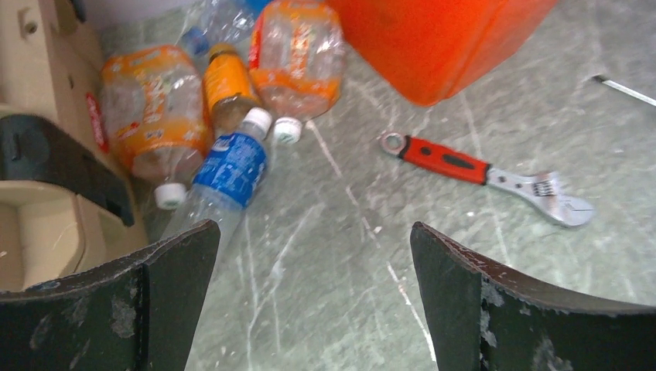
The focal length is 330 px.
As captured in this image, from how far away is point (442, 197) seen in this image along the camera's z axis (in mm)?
399

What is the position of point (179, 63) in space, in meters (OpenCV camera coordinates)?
(-0.175, -0.147, 0.392)

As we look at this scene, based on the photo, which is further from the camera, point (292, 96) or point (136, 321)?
point (292, 96)

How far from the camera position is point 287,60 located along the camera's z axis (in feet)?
1.388

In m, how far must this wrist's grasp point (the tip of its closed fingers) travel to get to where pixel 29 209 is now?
0.172

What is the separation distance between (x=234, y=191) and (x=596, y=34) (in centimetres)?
57.9

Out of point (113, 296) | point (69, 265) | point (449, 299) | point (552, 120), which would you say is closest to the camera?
point (113, 296)

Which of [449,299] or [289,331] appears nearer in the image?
[449,299]

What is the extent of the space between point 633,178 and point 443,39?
30.6 cm

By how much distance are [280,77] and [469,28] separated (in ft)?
0.687

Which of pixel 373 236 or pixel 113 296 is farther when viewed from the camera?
pixel 373 236

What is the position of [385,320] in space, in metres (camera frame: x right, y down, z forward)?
(0.061, 0.138, 0.346)

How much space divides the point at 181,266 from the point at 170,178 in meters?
0.279

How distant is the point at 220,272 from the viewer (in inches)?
14.30

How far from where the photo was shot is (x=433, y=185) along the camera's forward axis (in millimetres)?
404

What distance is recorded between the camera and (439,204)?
395mm

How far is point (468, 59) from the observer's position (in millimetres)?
368

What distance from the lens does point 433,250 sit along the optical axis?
0.118 m

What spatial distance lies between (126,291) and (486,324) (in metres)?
0.088

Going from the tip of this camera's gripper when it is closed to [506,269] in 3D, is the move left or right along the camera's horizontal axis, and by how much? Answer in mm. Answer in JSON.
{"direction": "right", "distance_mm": 55}

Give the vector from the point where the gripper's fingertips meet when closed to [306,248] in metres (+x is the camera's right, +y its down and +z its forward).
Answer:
(-0.017, 0.051, 0.225)

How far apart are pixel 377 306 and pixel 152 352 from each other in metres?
0.288

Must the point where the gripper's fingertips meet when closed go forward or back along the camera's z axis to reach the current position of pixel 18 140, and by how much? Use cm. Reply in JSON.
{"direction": "forward", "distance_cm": 4.6}

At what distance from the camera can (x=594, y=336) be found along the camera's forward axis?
0.050 metres

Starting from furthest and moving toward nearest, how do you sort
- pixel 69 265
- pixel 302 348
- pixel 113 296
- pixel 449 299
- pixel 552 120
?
pixel 552 120, pixel 302 348, pixel 69 265, pixel 449 299, pixel 113 296

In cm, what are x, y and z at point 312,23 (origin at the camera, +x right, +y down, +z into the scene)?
(-1.8, -20.9, 42.3)

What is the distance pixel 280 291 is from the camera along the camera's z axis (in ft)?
1.169
